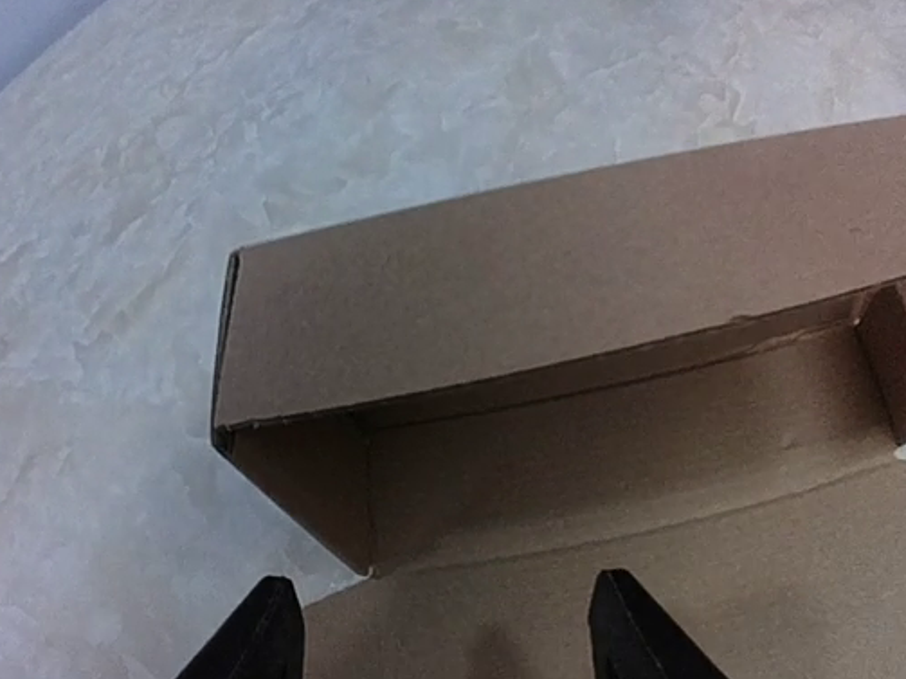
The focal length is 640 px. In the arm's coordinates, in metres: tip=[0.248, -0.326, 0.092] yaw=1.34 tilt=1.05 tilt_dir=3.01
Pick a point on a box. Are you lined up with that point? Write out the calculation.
Box: pixel (652, 368)
Where the gripper would land, going straight down: (500, 628)
Error right in the picture: about 0.055 m
Error up in the picture: about 0.077 m
Picture right, in the arm's axes = (cos(yaw), sin(yaw)) = (cos(1.34), sin(1.34)) = (0.229, 0.973)
Picture up, in the arm's axes = (-sin(yaw), cos(yaw)) = (-0.973, 0.229)
Move = error right * picture right + error up * picture up = 0.055 * (0.229, 0.973) + 0.077 * (-0.973, 0.229) = (-0.062, 0.071) m
Goal = tip + move = (0.248, -0.326) + (-0.062, 0.071) = (0.186, -0.255) m
Length of the move = sqrt((-0.062)^2 + 0.071^2) = 0.094 m
Lined up (within 0.02 m)? 0.094 >= 0.02, so no
